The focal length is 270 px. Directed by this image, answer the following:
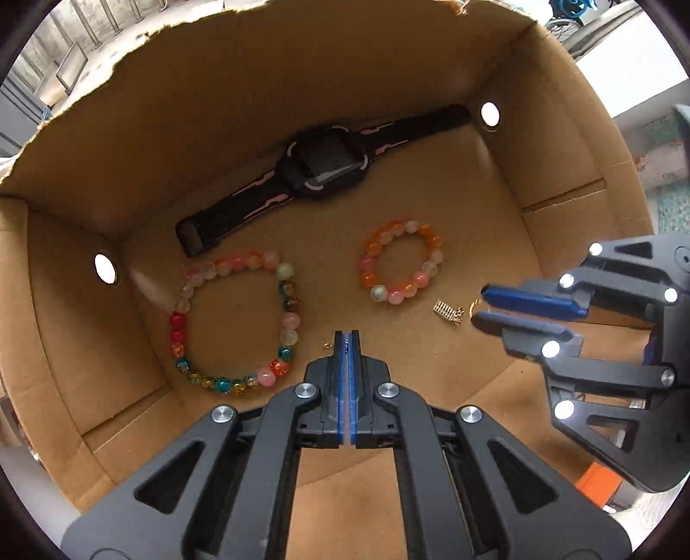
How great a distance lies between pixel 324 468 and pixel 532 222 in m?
0.244

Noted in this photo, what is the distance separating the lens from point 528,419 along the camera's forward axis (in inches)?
4.64

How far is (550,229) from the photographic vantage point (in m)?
0.156

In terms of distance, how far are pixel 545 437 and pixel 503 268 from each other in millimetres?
129

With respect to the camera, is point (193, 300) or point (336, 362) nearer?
point (336, 362)

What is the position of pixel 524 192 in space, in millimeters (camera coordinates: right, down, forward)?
(140, -66, 167)

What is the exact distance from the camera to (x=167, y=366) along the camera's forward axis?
13.4cm

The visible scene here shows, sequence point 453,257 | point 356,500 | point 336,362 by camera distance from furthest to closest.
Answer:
point 453,257 > point 356,500 > point 336,362

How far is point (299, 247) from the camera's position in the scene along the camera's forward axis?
15.4cm

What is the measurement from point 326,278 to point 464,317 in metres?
0.100

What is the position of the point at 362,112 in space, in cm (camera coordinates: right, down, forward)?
(1.0, -10.1, 14.2)

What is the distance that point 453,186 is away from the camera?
0.175m

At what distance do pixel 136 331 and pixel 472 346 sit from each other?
0.230 m

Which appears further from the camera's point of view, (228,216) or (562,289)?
(228,216)

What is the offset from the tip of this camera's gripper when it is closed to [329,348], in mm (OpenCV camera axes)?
(-10, 9, 24)

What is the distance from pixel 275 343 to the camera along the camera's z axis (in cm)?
14.9

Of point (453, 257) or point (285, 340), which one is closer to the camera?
point (285, 340)

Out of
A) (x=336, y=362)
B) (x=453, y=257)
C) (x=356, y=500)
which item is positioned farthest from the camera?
(x=453, y=257)

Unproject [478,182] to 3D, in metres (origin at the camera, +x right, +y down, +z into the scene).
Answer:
(0.103, -0.073, 0.180)

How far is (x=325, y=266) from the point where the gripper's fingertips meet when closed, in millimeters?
49

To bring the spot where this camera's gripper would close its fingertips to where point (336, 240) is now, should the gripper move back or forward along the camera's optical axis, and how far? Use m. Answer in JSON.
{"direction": "forward", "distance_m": 0.028}

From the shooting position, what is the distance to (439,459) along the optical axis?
0.048 metres

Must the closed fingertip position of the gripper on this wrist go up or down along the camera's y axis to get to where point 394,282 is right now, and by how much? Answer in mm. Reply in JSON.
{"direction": "up", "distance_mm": 30}

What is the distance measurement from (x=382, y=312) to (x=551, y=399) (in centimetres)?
11.0

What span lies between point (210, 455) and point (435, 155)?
208 mm

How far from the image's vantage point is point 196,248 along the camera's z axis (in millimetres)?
136

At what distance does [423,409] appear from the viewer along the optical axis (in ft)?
0.224
